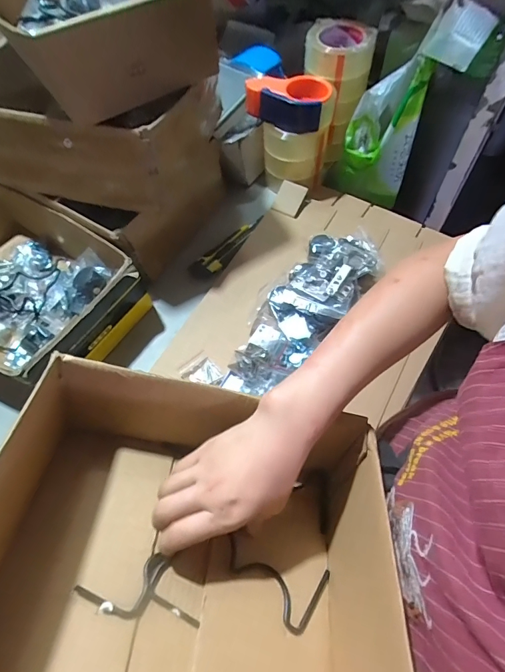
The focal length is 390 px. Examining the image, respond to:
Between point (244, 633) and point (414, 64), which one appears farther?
point (414, 64)

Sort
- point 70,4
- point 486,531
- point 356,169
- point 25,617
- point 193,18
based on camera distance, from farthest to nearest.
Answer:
point 356,169 > point 70,4 > point 193,18 > point 25,617 > point 486,531

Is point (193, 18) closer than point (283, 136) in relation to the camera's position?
Yes

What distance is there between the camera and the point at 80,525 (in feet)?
1.219

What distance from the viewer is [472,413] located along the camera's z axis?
9.98 inches

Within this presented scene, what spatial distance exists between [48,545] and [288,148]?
66.7 centimetres

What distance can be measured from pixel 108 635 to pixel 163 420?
0.181 metres

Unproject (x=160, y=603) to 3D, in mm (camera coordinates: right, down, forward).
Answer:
(-80, 233, 336)

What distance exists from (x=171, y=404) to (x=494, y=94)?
70.1 centimetres

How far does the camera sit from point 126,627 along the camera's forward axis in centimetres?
31.8

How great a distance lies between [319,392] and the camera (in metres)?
0.332

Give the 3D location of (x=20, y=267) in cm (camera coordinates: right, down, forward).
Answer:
(-39.1, -11.5, 65.1)

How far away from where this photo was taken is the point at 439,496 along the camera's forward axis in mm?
253

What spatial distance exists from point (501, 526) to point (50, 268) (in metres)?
0.694

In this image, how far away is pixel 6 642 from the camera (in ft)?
0.988

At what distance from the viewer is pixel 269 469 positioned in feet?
1.059

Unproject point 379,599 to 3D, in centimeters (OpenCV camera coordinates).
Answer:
(11.7, 24.4, 35.8)

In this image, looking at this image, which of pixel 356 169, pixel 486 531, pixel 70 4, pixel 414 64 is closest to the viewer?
pixel 486 531

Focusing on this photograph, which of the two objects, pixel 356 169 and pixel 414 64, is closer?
pixel 414 64

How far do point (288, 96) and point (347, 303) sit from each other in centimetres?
36.5

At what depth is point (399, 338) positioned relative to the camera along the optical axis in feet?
1.140

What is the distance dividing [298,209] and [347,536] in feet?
1.809

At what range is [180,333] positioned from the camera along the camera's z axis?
61.3 cm
